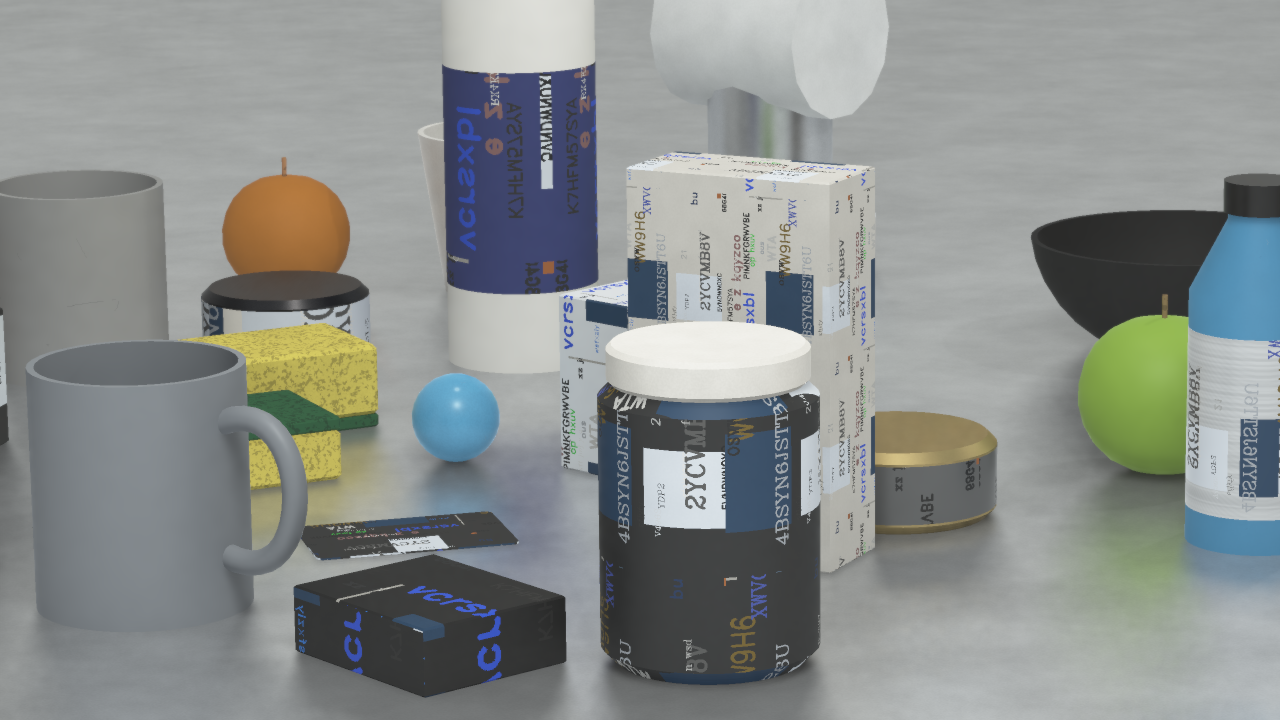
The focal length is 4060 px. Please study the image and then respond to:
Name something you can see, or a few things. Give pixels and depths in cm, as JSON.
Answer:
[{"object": "box", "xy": [430, 624], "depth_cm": 148.6}, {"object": "ball", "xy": [455, 417], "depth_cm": 181.4}]

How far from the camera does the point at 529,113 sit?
1983mm

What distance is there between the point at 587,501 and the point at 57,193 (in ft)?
1.377

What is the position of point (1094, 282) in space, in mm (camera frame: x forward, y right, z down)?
(1997, 223, -38)

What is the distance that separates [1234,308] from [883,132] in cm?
107.9

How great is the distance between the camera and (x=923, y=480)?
5.559 feet

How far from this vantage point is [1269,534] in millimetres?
1661

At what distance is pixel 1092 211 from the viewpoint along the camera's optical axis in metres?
2.421

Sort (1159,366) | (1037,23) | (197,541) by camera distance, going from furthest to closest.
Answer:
(1037,23)
(1159,366)
(197,541)

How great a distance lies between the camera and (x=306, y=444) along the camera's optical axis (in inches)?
70.67

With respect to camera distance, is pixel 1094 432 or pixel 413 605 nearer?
pixel 413 605

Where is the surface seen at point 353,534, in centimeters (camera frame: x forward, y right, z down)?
(171.0, -12.1, 7.3)

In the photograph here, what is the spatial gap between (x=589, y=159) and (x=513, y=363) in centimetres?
10.8

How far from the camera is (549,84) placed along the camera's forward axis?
6.506ft

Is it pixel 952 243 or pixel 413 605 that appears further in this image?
pixel 952 243

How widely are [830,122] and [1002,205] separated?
0.790 feet

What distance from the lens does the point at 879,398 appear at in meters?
1.949

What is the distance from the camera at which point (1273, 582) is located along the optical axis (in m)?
1.624
